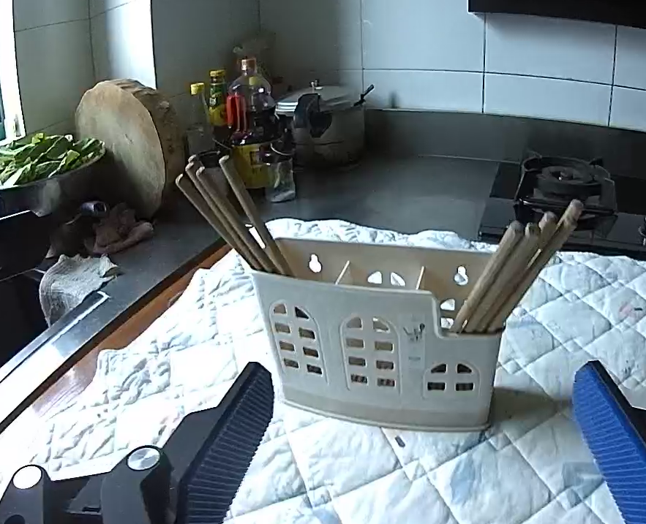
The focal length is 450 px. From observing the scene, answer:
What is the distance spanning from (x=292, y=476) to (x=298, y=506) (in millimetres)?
31

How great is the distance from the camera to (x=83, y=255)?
0.79 metres

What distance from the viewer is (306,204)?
894 mm

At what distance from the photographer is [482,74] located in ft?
3.28

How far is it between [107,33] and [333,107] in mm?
616

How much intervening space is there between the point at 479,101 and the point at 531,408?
89.5cm

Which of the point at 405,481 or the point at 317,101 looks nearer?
the point at 405,481

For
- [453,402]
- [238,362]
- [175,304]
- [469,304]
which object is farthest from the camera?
[175,304]

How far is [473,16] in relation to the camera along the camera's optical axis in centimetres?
94.0

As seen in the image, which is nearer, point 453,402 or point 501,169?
point 453,402

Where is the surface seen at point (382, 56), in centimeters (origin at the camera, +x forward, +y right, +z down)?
(109.3, 14.0, -54.0)

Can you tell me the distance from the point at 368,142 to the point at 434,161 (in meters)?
0.20

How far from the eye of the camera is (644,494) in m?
0.06

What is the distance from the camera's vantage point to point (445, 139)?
1093 millimetres

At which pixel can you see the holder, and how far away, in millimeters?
(381, 344), 326 millimeters

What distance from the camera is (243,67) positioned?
87.7 cm

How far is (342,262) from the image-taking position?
37.3 centimetres

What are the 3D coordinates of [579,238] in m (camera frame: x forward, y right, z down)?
(0.657, 0.420, -0.038)
